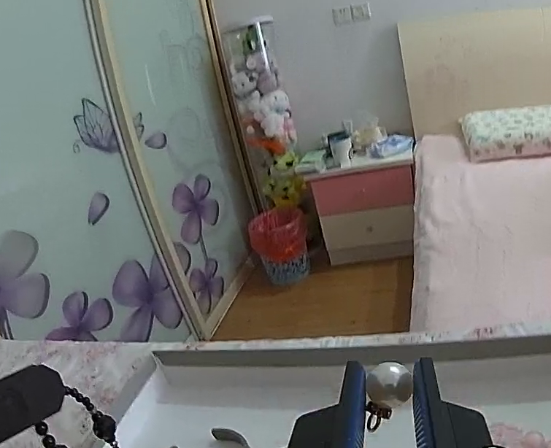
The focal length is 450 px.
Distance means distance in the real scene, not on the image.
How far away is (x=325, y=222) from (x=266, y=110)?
57.6cm

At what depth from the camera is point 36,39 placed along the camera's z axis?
1.137 metres

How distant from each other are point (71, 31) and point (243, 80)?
892 millimetres

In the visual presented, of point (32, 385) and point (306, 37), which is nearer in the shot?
point (32, 385)

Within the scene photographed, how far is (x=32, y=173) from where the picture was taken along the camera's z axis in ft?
3.713

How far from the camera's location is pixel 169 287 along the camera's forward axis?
166.2cm

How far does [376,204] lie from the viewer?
1866 mm

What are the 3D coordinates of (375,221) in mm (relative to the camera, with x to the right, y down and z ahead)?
(426, -12, 1896)

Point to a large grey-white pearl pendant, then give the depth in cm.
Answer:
(389,384), 11.3 cm

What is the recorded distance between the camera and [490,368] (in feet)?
0.794

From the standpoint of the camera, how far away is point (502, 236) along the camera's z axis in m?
1.020

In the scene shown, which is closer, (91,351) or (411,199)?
(91,351)

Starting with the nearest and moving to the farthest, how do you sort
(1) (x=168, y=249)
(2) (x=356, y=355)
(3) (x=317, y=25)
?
(2) (x=356, y=355), (1) (x=168, y=249), (3) (x=317, y=25)

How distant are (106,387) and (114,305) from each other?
1069mm

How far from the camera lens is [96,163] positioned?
139.0 centimetres

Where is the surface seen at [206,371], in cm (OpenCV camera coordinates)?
(-5.5, 10.9, 32.6)

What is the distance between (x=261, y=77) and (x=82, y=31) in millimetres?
879

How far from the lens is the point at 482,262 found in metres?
0.946
